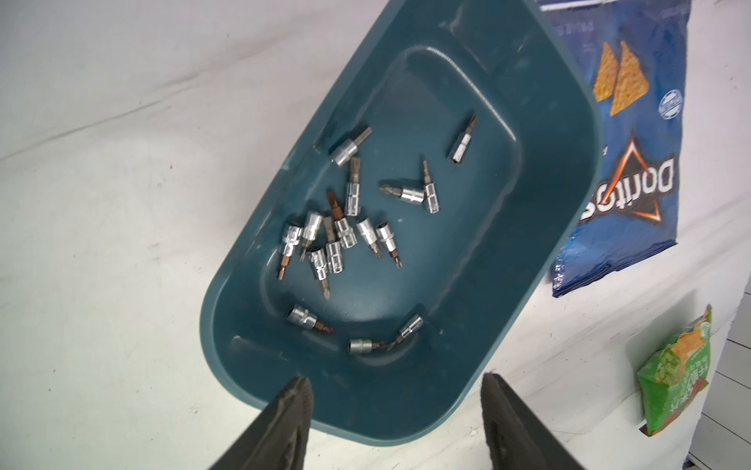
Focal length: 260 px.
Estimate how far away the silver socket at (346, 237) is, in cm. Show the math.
Physical size ≈ 2.0 cm
Endpoints: (341, 219), (350, 247)
Size in pixels = √((350 - 341)² + (247 - 219)²) = 29 px
Distance = focal length · physical size / size in pixels = 260 · 2.0 / 29 = 17.9 cm
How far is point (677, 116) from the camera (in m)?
0.251
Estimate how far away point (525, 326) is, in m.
0.272
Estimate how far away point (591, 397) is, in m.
0.336
